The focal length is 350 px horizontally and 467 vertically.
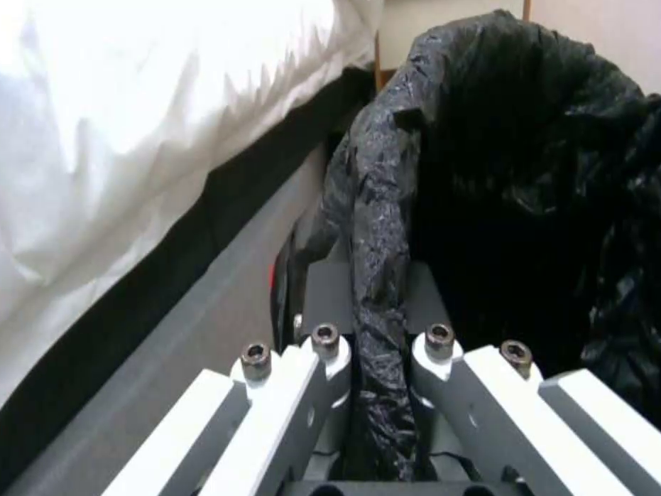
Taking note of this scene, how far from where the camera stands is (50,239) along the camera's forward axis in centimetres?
27.8

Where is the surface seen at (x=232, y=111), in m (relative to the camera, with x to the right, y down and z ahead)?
(-0.129, -0.134, 0.458)

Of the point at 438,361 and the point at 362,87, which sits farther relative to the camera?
the point at 362,87

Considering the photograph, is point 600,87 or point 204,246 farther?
point 204,246

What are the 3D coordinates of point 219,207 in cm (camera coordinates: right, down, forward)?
(-17.3, -4.8, 54.2)

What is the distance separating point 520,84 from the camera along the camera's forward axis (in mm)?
159

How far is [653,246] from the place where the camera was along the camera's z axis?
177mm

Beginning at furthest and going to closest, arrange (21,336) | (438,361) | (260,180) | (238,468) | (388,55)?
(388,55), (260,180), (21,336), (438,361), (238,468)

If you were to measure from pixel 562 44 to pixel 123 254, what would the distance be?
387 millimetres

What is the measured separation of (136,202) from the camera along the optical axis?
0.35 meters

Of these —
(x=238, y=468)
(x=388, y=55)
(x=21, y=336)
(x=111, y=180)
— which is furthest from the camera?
(x=388, y=55)

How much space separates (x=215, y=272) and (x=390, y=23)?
28.96 inches

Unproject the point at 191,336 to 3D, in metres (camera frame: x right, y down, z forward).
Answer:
(-0.189, 0.090, 0.471)

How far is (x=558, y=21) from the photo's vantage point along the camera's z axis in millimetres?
1084

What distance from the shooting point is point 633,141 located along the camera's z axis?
0.18 meters

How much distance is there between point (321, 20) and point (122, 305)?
21.39 inches

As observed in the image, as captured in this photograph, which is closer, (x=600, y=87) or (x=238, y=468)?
(x=238, y=468)

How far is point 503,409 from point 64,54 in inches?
14.16

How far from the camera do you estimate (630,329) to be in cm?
19.2

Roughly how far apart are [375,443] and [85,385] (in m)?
0.39

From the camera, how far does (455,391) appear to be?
8.3cm

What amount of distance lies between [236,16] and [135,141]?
0.23 metres

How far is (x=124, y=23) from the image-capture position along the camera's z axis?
333 millimetres
